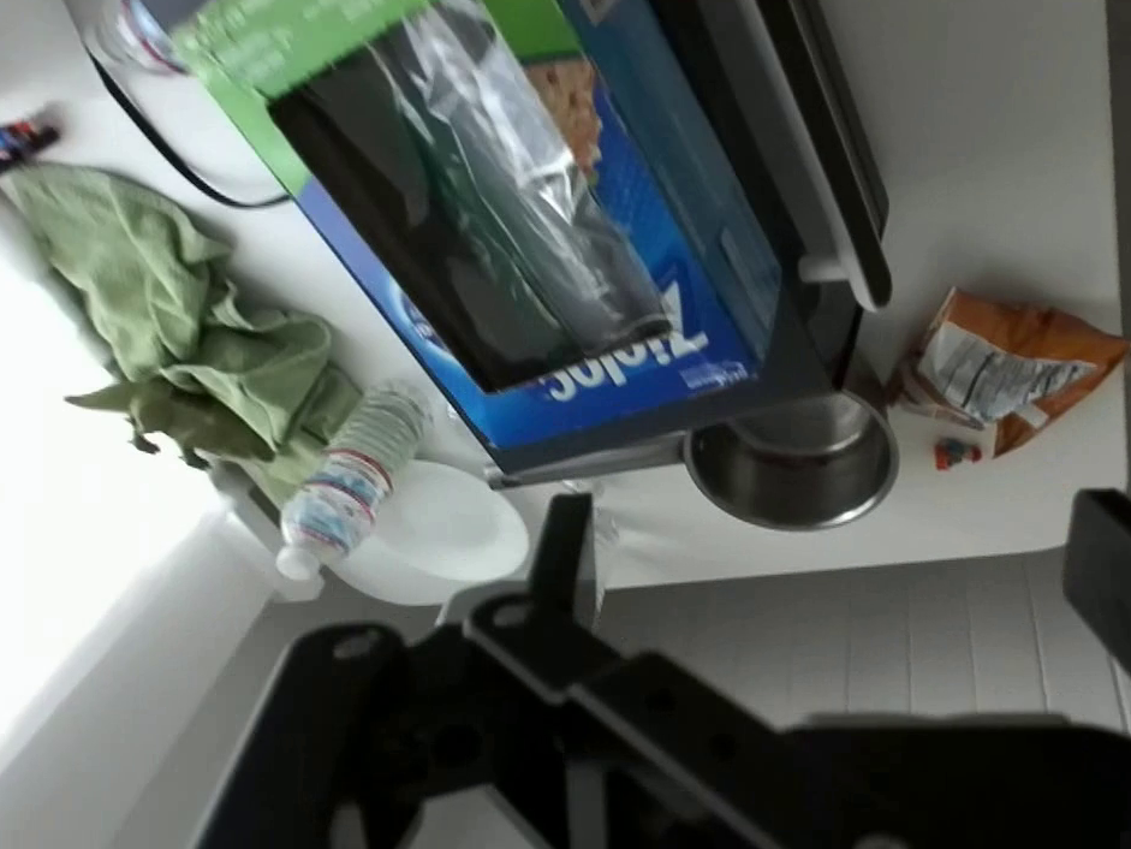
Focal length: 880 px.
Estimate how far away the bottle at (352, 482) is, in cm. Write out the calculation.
Real span ≈ 5.4 cm
Endpoints: (322, 461), (380, 502)
Span in pixels = √((380 − 322)² + (502 − 461)²) = 71 px
Distance = focal length × real span / span in pixels = 880 × 5.4 / 71 = 66.9 cm
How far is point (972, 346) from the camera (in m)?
0.59
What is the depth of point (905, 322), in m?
0.64
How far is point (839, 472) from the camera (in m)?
0.66
